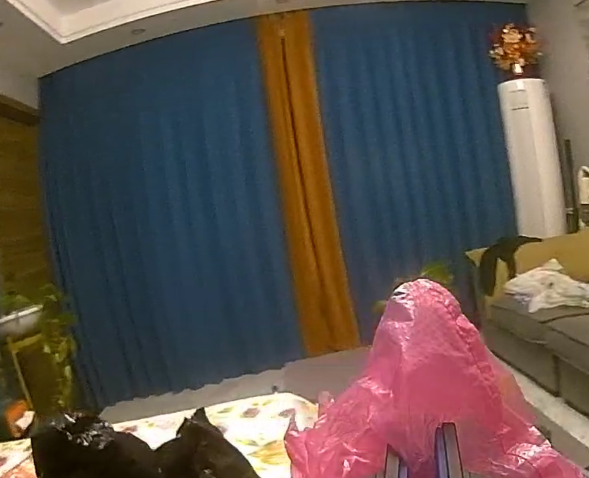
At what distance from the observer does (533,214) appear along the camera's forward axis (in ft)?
9.655

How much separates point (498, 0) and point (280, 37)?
5.343 ft

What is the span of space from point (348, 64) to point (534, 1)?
150.9 cm

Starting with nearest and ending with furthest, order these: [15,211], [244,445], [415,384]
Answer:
1. [415,384]
2. [244,445]
3. [15,211]

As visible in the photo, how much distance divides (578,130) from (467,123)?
0.767 meters

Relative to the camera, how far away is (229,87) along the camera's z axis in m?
3.190

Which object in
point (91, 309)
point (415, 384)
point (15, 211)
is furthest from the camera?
point (91, 309)

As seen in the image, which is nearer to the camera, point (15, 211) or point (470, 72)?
point (15, 211)

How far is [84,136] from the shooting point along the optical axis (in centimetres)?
317.0

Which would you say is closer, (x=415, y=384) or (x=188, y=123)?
(x=415, y=384)

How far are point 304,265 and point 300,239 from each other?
17.2 centimetres

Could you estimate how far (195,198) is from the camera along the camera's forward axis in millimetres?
3186

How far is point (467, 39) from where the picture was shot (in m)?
3.174

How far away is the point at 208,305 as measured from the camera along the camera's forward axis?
3186 mm

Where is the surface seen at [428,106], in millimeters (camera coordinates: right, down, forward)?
(870, -929, 3174)

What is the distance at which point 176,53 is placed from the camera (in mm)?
3186

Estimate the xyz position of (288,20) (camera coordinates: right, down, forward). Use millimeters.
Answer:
(-122, -1532, 3184)

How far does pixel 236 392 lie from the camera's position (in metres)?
2.923

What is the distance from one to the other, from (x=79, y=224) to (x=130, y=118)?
0.776 metres

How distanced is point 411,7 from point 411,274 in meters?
1.938

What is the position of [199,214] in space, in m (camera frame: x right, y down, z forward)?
(-0.629, -0.172, 3.185)

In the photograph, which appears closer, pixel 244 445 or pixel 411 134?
pixel 244 445

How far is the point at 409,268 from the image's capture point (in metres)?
3.177
